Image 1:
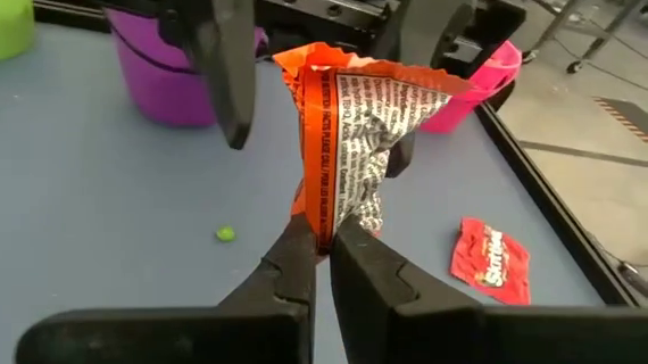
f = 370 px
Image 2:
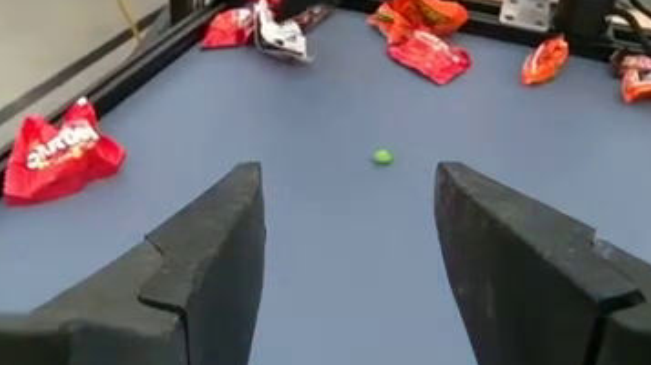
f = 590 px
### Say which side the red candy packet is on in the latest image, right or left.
left

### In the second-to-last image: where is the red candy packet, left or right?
right

